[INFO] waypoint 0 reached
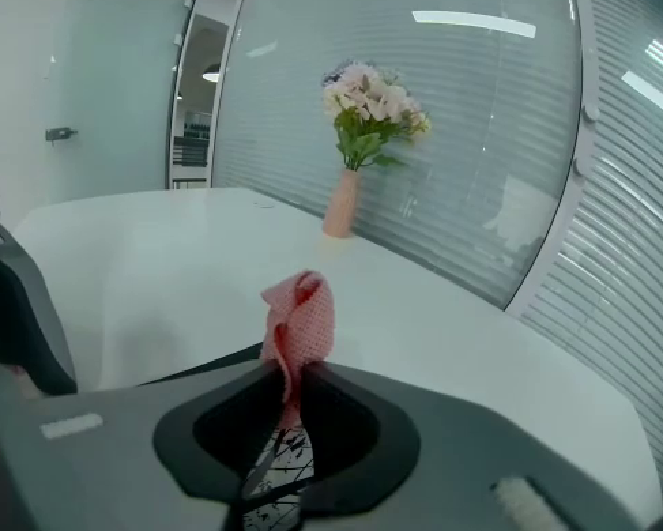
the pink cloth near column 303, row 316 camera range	4.1 inches
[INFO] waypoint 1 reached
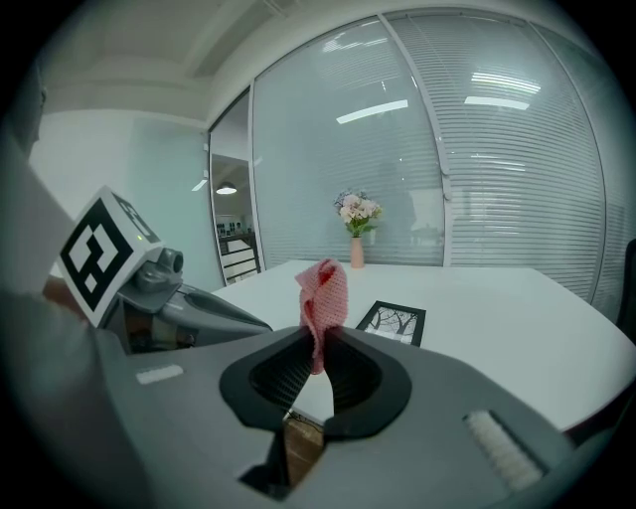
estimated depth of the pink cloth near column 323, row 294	4.2 inches
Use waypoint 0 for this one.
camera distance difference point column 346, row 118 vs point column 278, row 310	5.6 inches
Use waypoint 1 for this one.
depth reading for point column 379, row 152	21.6 inches
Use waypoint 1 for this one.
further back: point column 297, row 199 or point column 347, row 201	point column 297, row 199
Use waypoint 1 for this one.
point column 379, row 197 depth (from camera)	23.6 inches
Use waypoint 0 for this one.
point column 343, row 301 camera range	9.0 inches
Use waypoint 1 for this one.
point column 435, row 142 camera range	16.5 inches
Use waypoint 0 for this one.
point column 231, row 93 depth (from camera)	23.3 inches
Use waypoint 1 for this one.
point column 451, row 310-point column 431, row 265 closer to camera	point column 451, row 310
